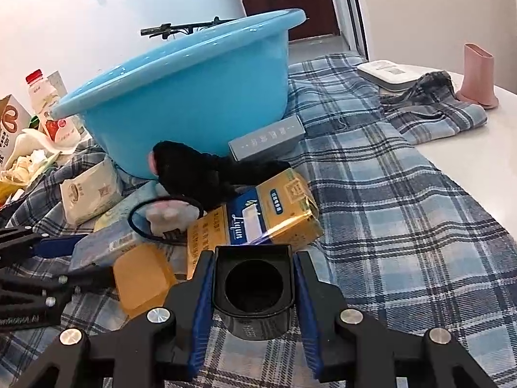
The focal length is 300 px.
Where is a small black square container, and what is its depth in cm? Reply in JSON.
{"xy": [254, 291], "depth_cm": 11.7}
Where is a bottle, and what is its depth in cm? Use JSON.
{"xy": [41, 96], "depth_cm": 47.7}
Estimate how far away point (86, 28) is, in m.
1.10
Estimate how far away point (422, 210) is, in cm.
18.1
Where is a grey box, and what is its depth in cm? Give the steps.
Location: (266, 141)
Edges: (235, 158), (304, 129)
Span in pixels = √((304 − 235)² + (158 − 129)²) = 75 px
Actual span ≈ 6.4 cm
Distance from the camera = focal length × actual span ÷ span in pixels = 300 × 6.4 ÷ 75 = 25.6 cm
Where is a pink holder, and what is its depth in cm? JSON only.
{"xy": [479, 78], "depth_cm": 23.8}
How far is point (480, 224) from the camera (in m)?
0.15
